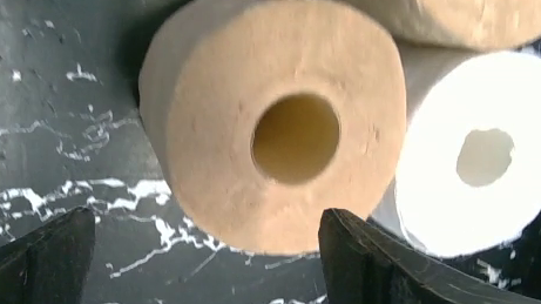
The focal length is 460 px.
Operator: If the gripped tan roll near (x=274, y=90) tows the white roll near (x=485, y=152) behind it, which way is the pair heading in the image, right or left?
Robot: left
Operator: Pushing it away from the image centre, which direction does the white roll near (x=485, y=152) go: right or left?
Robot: right
